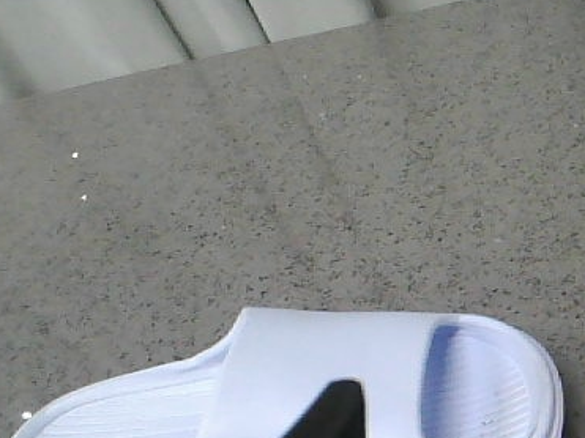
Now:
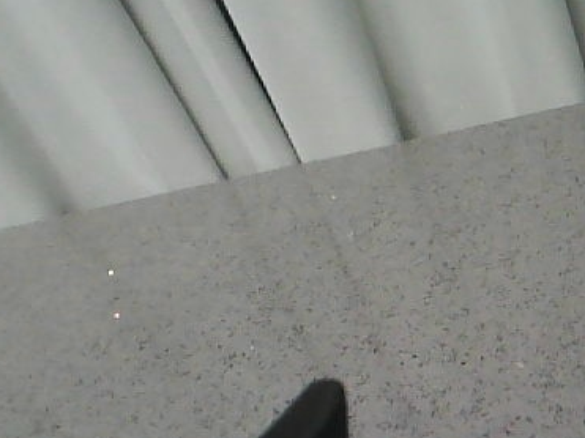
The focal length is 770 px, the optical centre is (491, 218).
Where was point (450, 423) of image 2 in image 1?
[426, 296]
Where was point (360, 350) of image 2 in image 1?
[334, 228]
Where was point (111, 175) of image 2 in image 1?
[70, 56]
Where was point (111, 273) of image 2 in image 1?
[75, 156]
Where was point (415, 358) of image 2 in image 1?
[391, 235]
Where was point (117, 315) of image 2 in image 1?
[83, 197]
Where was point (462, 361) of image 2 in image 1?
[439, 237]
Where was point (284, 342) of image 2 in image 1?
[256, 222]
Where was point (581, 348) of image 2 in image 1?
[559, 223]
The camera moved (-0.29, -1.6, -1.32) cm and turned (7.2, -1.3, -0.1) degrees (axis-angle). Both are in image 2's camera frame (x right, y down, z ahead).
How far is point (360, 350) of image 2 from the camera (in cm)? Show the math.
Match in image 1: (334, 228)
Lens distortion: small
Corrected for the turn = (334, 228) rotated by (-7.2, 1.3, 0.1) degrees = (351, 325)
Parallax in y = 325 - 350 = -25 px
Pixels from centre = 325 - 218 = 107 px
Depth = (focal length * move down - pixels from centre * move ahead) / parallax = (770 * (-1.6) - 107 * (-1.32)) / (-25) = (-1232 - (-141.24)) / (-25) = -1090.76 / (-25) = 43.6 cm
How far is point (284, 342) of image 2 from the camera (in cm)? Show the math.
Match in image 1: (256, 222)
Lens distortion: small
Corrected for the turn = (256, 222) rotated by (-7.2, 1.3, 0.1) degrees = (273, 319)
Parallax in y = 319 - 342 = -23 px
Pixels from centre = 319 - 218 = 101 px
Depth = (focal length * move down - pixels from centre * move ahead) / parallax = (770 * (-1.6) - 101 * (-1.32)) / (-23) = (-1232 - (-133.32)) / (-23) = -1098.68 / (-23) = 47.8 cm
